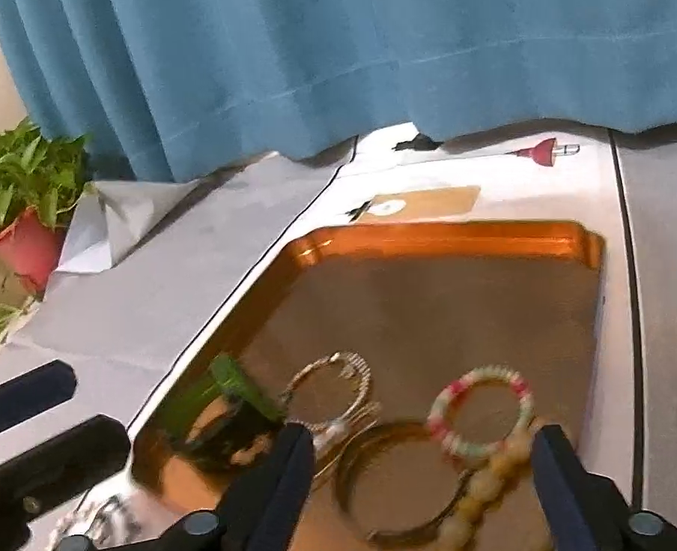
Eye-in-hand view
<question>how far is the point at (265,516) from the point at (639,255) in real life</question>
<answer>Roughly 27.7 centimeters in a straight line.</answer>
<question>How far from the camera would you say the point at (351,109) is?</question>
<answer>57.5 centimeters, roughly.</answer>
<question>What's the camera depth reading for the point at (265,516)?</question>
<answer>Roughly 7.6 centimeters from the viewpoint.</answer>
